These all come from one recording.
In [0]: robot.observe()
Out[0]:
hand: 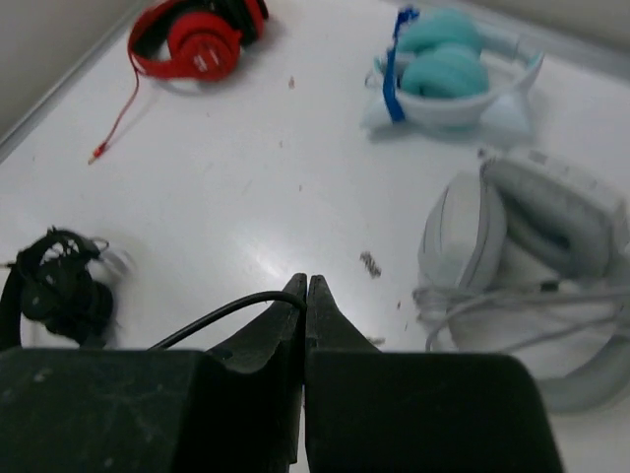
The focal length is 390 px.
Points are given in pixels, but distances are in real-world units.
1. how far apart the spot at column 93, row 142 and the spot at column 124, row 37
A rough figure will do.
about 20 cm
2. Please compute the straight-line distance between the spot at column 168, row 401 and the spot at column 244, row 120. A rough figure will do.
about 50 cm
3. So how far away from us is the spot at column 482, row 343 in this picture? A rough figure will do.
about 34 cm
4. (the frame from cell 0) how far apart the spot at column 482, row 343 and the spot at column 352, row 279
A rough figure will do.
about 13 cm
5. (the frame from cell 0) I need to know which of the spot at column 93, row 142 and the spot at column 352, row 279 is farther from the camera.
the spot at column 93, row 142
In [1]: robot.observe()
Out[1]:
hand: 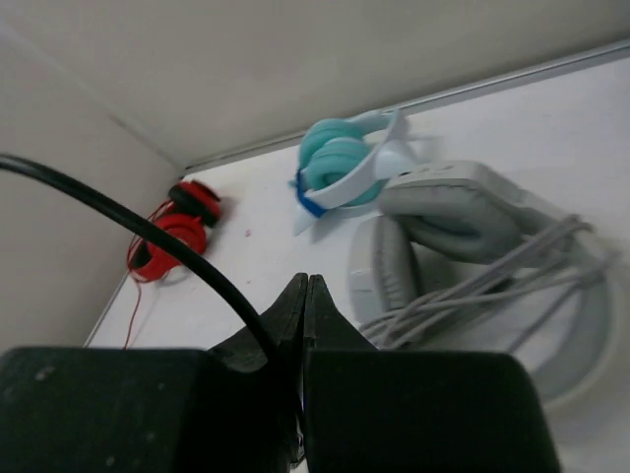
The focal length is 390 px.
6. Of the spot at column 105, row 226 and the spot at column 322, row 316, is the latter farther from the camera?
no
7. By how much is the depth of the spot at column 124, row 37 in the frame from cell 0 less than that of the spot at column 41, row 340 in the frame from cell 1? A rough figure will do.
10 cm
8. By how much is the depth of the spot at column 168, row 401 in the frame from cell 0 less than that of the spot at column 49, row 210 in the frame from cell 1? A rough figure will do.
71 cm
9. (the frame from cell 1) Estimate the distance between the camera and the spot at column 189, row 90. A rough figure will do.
about 69 cm
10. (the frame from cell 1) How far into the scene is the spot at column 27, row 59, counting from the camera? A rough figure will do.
about 73 cm
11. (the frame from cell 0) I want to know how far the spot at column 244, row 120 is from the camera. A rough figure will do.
about 49 cm
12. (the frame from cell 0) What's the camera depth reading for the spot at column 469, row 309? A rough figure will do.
about 29 cm
